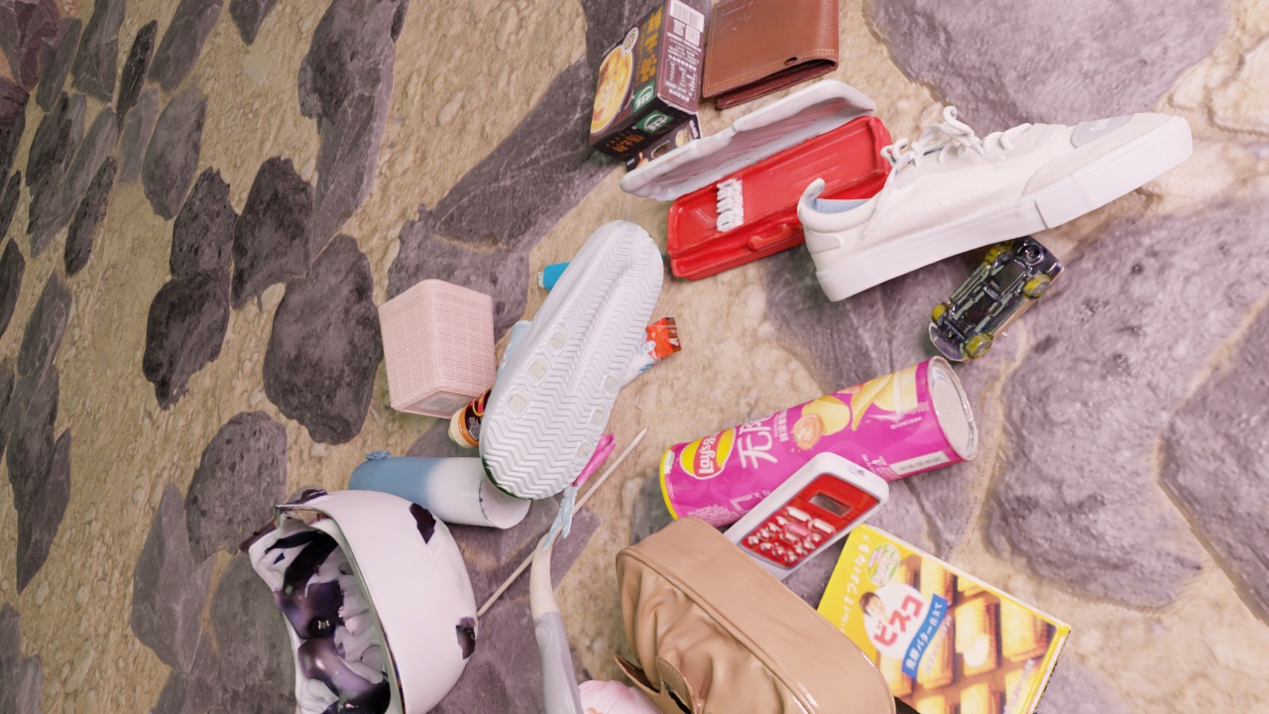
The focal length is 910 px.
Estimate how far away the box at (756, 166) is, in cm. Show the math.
Opposite edges: (667, 240), (890, 133)
True span across the view ≈ 19.0 cm
Apparent span = √((890 − 667)² + (240 − 133)²) = 247 px
Distance = focal length × true span ÷ apparent span = 910 × 19.0 ÷ 247 = 70.0 cm
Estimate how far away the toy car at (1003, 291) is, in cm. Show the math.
Opposite edges: (1043, 245), (938, 351)
True span across the view ≈ 9.6 cm
Apparent span = √((1043 − 938)² + (351 − 245)²) = 149 px
Distance = focal length × true span ÷ apparent span = 910 × 9.6 ÷ 149 = 58.6 cm
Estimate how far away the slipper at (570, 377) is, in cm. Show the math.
Opposite edges: (632, 222), (510, 495)
True span across the view ≈ 24.6 cm
Apparent span = √((632 − 510)² + (495 − 222)²) = 299 px
Distance = focal length × true span ÷ apparent span = 910 × 24.6 ÷ 299 = 74.9 cm
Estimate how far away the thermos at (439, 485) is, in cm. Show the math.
Opposite edges: (348, 482), (531, 502)
True span across the view ≈ 17.8 cm
Apparent span = √((531 − 348)² + (502 − 482)²) = 184 px
Distance = focal length × true span ÷ apparent span = 910 × 17.8 ÷ 184 = 88.0 cm
